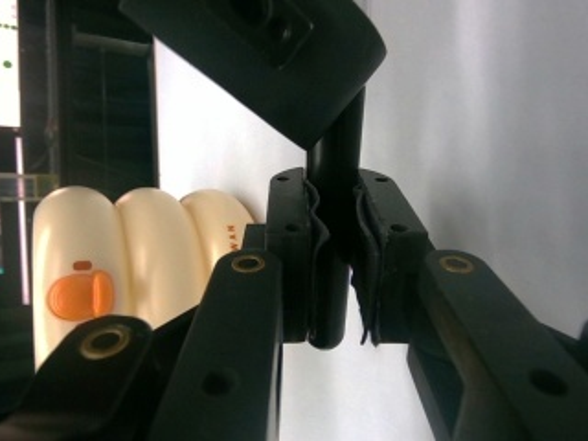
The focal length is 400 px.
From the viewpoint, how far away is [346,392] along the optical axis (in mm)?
153

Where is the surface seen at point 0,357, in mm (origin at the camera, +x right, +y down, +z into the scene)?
(-958, 448, 1312)

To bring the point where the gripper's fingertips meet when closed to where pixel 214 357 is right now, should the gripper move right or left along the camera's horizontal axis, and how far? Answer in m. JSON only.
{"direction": "left", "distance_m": 0.023}

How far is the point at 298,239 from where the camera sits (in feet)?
0.27

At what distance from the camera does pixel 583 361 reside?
0.195 ft

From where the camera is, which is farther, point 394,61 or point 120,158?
point 120,158

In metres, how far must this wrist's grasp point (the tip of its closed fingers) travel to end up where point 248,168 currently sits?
0.12

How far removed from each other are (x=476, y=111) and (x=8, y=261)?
5.037ft

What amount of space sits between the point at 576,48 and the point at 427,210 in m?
0.05

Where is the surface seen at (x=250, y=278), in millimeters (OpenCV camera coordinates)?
(-8, 10, 72)

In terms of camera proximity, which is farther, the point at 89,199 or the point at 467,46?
the point at 89,199

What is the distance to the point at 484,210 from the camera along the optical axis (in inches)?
3.91

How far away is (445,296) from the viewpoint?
6.5 cm

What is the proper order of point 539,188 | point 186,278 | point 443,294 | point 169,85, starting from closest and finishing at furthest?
point 443,294
point 539,188
point 186,278
point 169,85

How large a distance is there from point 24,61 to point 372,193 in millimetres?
1831

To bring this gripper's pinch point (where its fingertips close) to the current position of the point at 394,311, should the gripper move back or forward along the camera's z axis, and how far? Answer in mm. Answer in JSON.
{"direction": "back", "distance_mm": 27}

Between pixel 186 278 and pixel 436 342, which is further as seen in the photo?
pixel 186 278

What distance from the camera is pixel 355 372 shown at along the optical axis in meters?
0.15

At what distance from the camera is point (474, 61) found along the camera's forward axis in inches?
3.93

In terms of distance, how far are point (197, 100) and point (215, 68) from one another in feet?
0.82

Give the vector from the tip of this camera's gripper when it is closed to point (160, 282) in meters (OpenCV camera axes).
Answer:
(-0.066, 0.023, 0.052)

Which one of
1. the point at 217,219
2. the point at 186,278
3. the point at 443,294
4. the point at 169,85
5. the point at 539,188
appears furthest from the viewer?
the point at 169,85

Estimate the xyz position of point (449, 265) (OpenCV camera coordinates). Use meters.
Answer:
(0.029, 0.008, 0.074)

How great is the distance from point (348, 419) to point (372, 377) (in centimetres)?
2.6

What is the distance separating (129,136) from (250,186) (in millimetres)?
1638

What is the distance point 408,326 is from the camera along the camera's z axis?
0.278ft

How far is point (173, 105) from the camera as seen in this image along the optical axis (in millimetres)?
357
